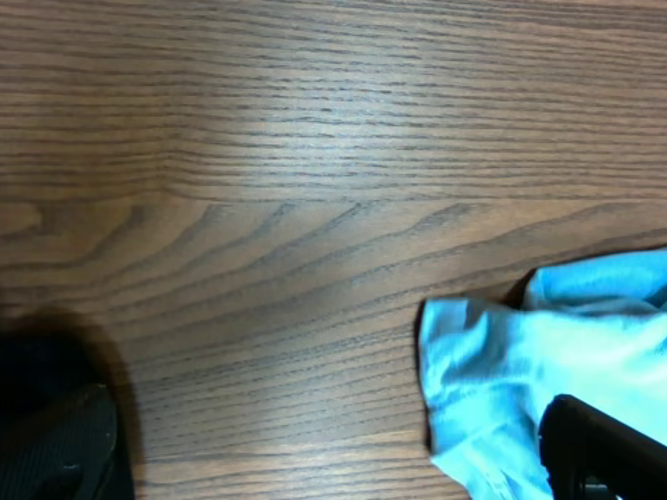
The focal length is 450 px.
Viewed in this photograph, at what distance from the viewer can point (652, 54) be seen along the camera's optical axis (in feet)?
0.715

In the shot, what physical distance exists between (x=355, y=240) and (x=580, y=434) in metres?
0.136

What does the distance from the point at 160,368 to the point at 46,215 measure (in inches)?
3.16

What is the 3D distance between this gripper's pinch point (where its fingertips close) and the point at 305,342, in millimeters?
119

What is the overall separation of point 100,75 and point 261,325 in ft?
0.402

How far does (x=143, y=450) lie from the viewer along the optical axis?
209 millimetres

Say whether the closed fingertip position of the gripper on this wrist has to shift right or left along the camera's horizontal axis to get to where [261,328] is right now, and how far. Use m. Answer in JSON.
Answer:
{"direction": "left", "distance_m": 0.031}

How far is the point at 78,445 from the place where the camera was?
82 millimetres

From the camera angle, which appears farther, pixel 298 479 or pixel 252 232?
pixel 298 479

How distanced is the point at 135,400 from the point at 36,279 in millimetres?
68

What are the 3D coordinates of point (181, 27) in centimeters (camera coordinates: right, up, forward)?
(-6.0, 8.8, 17.6)

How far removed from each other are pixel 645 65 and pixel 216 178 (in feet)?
0.695

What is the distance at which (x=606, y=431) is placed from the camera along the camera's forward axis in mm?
75

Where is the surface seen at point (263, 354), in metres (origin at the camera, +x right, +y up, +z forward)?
(-0.033, -0.049, 0.210)

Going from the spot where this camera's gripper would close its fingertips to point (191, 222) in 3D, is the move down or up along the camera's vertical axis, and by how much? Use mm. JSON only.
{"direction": "up", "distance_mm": 45}

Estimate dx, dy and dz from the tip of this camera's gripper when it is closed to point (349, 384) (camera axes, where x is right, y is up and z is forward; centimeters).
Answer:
(0.9, -3.2, 12.7)

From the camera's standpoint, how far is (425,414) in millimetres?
235

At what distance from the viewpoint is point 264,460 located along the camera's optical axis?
0.222 m

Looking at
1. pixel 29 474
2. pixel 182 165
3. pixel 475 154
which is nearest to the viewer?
pixel 29 474

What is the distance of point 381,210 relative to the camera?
8.17 inches

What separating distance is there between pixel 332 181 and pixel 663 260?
0.606ft

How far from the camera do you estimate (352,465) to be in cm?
23.3

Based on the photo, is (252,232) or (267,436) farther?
(267,436)

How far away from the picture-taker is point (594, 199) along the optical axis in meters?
0.228

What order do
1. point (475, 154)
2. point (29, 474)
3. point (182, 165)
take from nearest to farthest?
point (29, 474) → point (182, 165) → point (475, 154)

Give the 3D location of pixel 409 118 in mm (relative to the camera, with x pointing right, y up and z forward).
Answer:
(34, 58, 201)

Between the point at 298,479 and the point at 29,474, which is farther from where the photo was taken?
the point at 298,479
